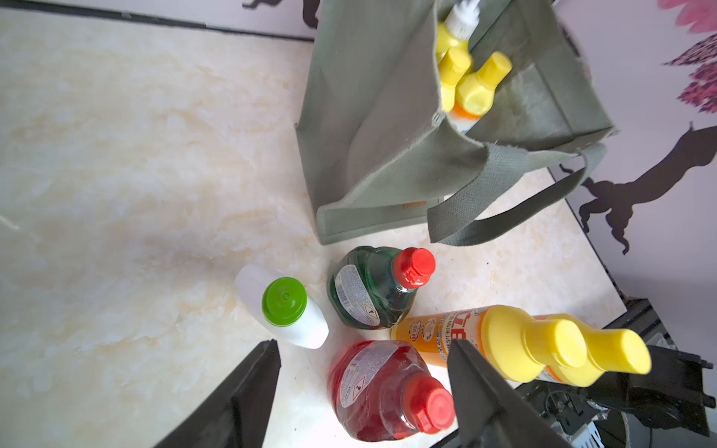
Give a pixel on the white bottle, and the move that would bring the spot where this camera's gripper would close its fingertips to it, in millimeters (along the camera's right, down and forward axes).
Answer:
(284,301), offset (-48, 0, 61)

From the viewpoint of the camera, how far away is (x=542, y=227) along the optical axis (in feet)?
1.863

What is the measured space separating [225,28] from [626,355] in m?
0.711

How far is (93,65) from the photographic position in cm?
36.4

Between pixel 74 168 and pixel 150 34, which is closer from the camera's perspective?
pixel 74 168

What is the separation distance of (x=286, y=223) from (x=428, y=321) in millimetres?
231

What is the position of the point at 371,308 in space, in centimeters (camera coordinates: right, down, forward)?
(1.1, 9.0, 25.8)

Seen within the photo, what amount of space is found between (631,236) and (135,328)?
95.9 centimetres

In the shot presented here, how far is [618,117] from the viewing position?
59.0 cm

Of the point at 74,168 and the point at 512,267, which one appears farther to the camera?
the point at 512,267

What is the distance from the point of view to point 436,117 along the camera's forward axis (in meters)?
0.153

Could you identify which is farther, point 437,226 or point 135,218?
point 135,218

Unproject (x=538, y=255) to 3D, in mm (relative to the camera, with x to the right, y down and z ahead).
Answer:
(376, 80, 531)

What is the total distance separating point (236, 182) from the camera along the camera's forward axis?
37.2cm

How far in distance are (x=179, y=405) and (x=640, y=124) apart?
3.119 ft

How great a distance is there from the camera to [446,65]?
0.832 ft

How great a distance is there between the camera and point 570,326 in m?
0.171

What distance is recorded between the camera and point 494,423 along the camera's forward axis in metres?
0.067
